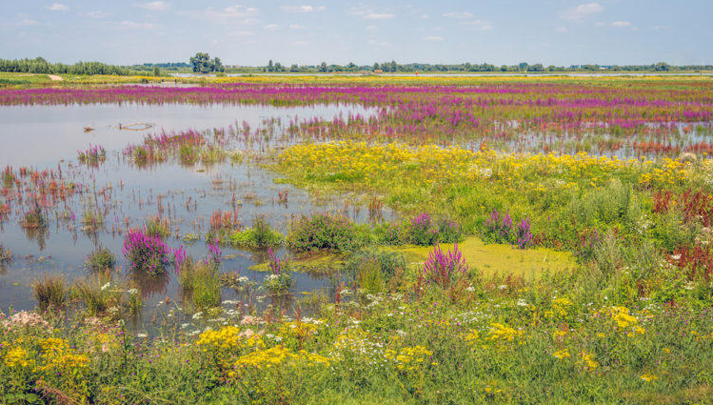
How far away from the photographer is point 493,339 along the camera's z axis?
5591 mm

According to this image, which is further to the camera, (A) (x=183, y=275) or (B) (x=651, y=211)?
(B) (x=651, y=211)

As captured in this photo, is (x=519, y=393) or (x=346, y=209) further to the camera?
(x=346, y=209)

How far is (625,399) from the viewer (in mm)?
4453

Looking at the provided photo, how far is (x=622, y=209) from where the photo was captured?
33.7 ft

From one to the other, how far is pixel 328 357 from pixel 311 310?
2.15 metres

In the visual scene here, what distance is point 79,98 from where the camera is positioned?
45589mm

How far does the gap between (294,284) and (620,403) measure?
5.41 meters

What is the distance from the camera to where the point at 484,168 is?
15710mm

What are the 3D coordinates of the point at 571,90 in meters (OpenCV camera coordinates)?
(25.03, -13.07, 54.48)

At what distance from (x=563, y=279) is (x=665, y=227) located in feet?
10.6

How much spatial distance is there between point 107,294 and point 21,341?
2674 millimetres

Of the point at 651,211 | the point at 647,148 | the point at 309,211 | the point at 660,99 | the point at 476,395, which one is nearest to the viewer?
the point at 476,395

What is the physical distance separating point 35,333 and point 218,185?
407 inches

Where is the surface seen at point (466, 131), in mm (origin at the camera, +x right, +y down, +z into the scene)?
(6226, -4026, 26397)

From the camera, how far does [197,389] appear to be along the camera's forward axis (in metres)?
4.84

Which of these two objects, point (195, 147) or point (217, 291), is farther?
point (195, 147)

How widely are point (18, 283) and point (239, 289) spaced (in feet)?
13.1

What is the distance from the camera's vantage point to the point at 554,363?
504cm

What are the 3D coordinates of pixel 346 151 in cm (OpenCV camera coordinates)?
(-42, -208, 1896)

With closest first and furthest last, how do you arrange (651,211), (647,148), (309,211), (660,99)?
(651,211)
(309,211)
(647,148)
(660,99)

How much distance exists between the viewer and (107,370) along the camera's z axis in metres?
4.92

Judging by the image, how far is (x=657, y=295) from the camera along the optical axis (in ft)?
22.7
